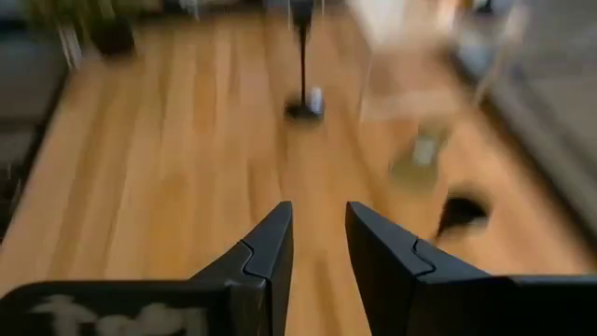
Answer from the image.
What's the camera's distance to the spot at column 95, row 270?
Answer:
The depth is 36.4 cm.
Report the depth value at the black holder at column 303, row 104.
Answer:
About 50.0 cm.
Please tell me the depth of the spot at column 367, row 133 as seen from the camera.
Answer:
The spot at column 367, row 133 sits about 48.6 cm away.
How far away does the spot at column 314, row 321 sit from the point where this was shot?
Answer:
That's 33.0 cm.
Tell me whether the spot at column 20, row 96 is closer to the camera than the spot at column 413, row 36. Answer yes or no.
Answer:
No
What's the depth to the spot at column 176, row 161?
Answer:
Roughly 45.8 cm from the viewpoint.
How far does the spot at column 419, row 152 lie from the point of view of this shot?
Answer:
The spot at column 419, row 152 sits about 38.8 cm away.
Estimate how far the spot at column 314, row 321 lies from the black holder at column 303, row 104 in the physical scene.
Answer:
About 32.1 cm, straight-line.
